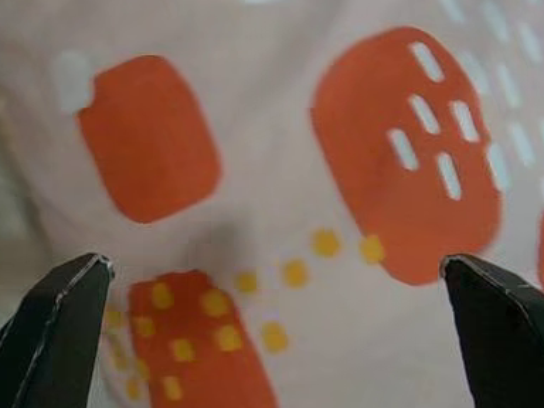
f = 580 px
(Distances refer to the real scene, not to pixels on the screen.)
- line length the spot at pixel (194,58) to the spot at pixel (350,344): 12.2 centimeters.
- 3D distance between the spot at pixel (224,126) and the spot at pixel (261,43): 3.6 centimeters.
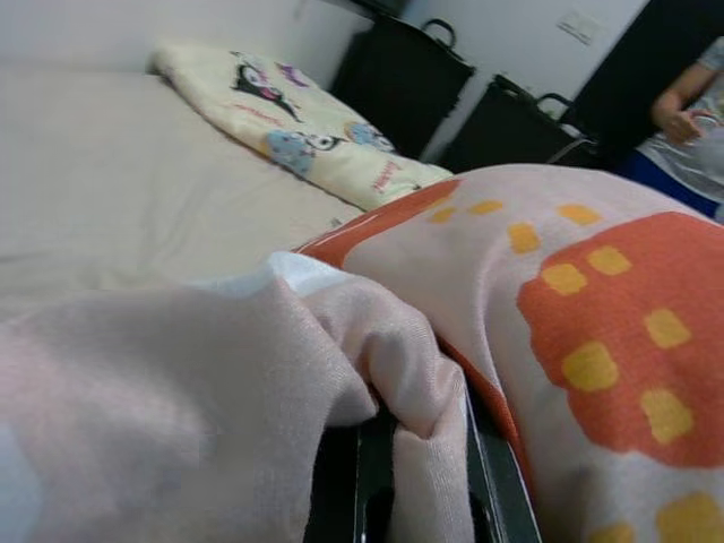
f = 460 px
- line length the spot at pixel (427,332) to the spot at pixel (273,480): 3.1 centimeters.
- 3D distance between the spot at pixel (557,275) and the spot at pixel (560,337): 2.3 centimeters.
